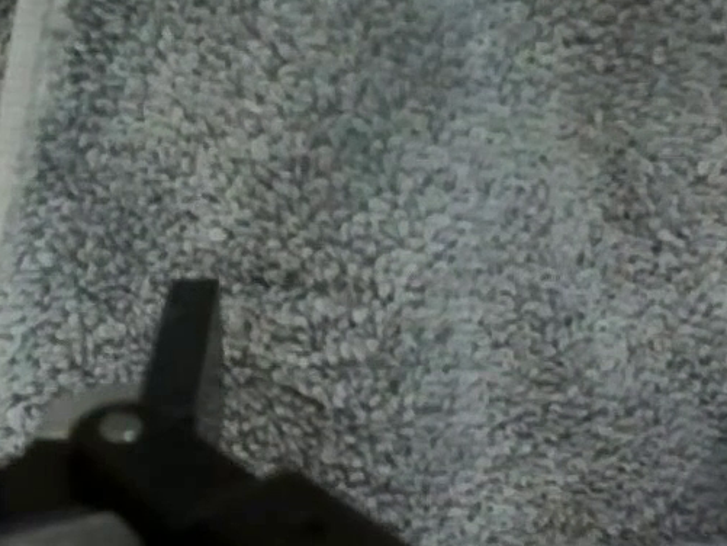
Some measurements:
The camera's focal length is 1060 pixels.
the surface at column 697, row 538/the pale hems at column 22, row 67 closer to camera: pale hems at column 22, row 67
depth of the surface at column 366, row 482 (mm): 198
depth of the surface at column 335, row 148 (mm): 176
the pale hems at column 22, row 67 to the surface at column 662, row 25 dist (mm): 104
the surface at column 662, row 25 distance from lens (mm): 174
the surface at column 682, row 163 depth (mm): 186
camera-to-surface at column 707, row 249 distance (mm): 191
